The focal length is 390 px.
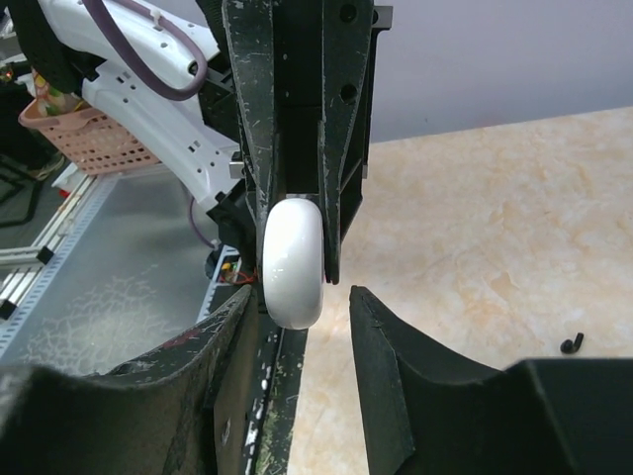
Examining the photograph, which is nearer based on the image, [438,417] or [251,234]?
[438,417]

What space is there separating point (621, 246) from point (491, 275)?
155mm

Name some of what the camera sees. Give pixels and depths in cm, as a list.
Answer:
- tiny black hooked earbud (570, 343): 40.0 cm

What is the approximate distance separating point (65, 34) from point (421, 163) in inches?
20.14

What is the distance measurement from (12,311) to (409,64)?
2.686 ft

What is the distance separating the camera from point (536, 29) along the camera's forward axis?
1.949 ft

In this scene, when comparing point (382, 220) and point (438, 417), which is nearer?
point (438, 417)

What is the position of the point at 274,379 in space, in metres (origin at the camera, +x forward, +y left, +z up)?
(0.477, 0.052, -0.171)

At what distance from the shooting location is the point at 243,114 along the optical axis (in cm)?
16.9

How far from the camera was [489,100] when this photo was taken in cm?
69.0

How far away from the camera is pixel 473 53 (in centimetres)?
63.4

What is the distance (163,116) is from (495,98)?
0.56m

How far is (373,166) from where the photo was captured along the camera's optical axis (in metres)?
0.68

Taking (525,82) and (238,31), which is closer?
(238,31)

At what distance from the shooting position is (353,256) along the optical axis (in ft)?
1.86

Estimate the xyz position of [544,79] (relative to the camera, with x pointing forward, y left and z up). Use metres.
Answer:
(0.649, -0.386, 0.273)

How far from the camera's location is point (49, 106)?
2.540 ft

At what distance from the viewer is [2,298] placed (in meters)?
0.71
